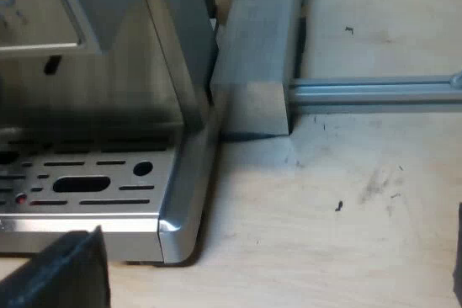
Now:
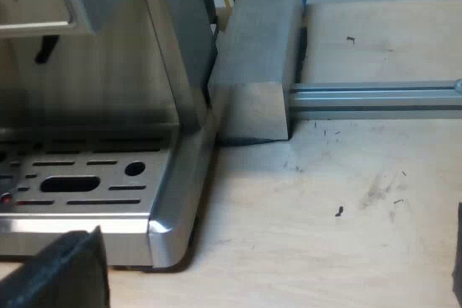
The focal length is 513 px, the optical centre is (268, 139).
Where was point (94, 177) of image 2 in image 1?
[105, 177]
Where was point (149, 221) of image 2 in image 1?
[159, 220]
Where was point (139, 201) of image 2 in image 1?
[148, 201]
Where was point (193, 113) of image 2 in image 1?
[197, 112]
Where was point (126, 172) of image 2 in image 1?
[135, 172]
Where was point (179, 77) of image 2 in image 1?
[183, 79]
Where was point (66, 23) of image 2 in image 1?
[75, 44]
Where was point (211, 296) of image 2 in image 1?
[218, 290]
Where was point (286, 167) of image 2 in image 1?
[287, 162]
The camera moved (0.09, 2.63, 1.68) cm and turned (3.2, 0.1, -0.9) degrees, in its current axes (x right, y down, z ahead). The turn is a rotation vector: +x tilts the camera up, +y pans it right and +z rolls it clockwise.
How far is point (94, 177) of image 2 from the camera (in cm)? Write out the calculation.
Match in image 1: (105, 177)
Lens distortion: small
Corrected for the turn = (105, 177) rotated by (-3.2, -0.1, 0.9) degrees = (102, 203)
Shift in y = 203 − 177 = 26 px
Pixels from centre = 203 − 139 = 64 px
Depth = (focal length × move down − pixels from centre × move ahead) / shift = (513 × 2.63 − 64 × 1.68) / 26 = (1349.19 − 107.52) / 26 = 1241.67 / 26 = 47.8 cm
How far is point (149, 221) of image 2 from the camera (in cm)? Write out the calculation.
Match in image 1: (159, 220)
Lens distortion: small
Corrected for the turn = (159, 220) rotated by (-3.2, -0.1, 0.9) degrees = (155, 248)
Shift in y = 248 − 221 = 27 px
Pixels from centre = 248 − 139 = 109 px
Depth = (focal length × move down − pixels from centre × move ahead) / shift = (513 × 2.63 − 109 × 1.68) / 27 = (1349.19 − 183.12) / 27 = 1166.07 / 27 = 43.2 cm
